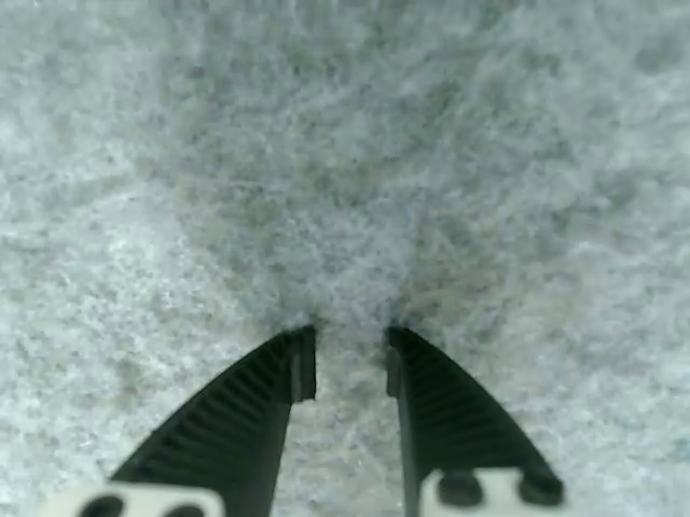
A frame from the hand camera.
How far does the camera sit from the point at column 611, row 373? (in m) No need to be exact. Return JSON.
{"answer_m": 0.14}

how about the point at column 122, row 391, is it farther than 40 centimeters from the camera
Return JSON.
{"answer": false}

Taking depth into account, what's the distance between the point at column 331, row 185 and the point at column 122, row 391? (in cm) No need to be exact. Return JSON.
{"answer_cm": 10}

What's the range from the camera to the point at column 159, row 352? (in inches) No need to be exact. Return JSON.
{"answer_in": 6}

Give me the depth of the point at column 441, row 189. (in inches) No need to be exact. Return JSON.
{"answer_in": 5}

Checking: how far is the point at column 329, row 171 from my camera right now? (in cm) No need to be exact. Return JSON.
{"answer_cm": 13}

